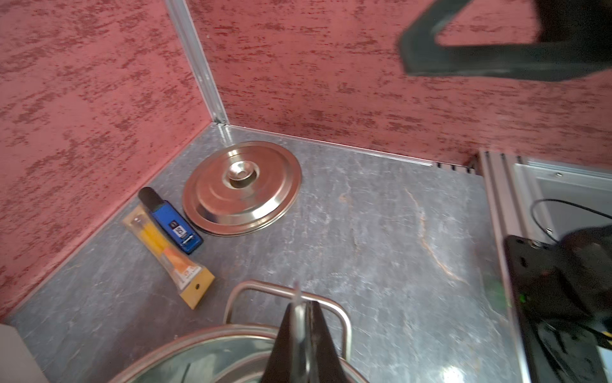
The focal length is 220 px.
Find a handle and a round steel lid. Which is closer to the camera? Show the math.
Handle: pixel (266, 288), depth ≈ 16.9 cm
Round steel lid: pixel (243, 185), depth ≈ 45.7 cm
Depths: 16.9 < 45.7
Answer: handle
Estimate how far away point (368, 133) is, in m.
0.565
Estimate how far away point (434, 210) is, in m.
0.405
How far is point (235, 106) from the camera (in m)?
0.668
